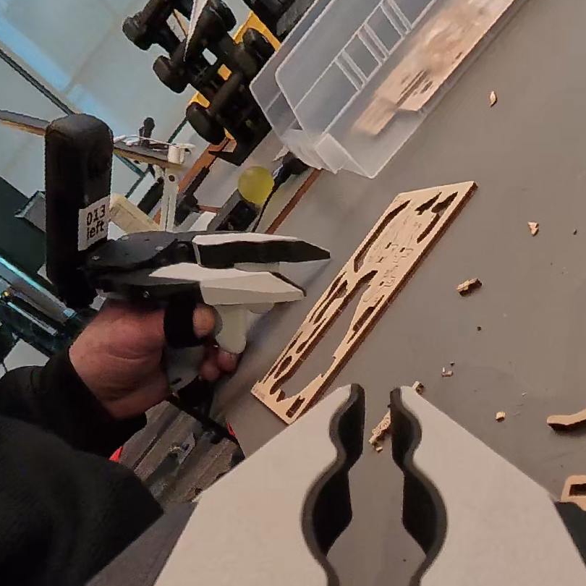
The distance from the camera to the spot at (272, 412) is 14 in.
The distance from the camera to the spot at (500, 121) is 15 in.
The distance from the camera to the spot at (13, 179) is 193 in.
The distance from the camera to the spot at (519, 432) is 7 in.
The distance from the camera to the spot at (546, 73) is 14 in.
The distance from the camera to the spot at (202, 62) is 53 in.
